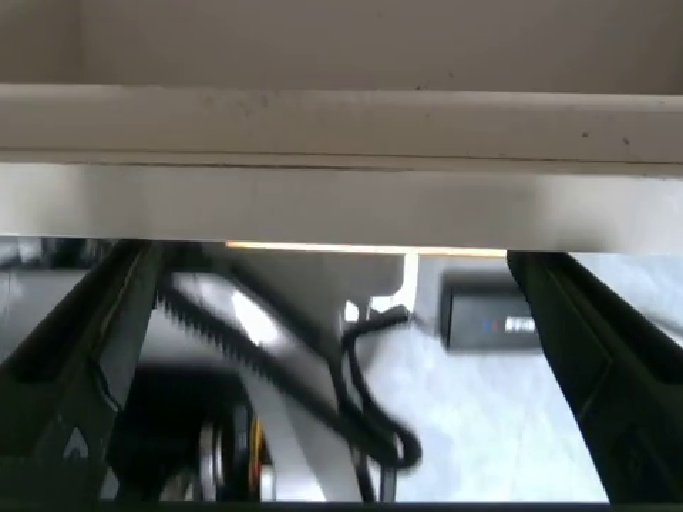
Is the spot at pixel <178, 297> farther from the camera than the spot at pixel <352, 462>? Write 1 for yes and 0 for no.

0

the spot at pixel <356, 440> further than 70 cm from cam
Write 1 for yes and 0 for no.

0

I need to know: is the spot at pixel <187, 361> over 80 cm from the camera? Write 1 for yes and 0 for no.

0

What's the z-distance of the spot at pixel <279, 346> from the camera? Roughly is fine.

46 cm

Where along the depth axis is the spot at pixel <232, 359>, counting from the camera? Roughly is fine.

45 cm

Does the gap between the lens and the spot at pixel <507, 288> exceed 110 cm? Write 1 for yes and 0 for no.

0

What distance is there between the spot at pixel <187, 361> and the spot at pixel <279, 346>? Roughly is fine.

10 cm

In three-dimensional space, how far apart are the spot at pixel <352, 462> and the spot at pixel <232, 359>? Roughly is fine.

18 cm

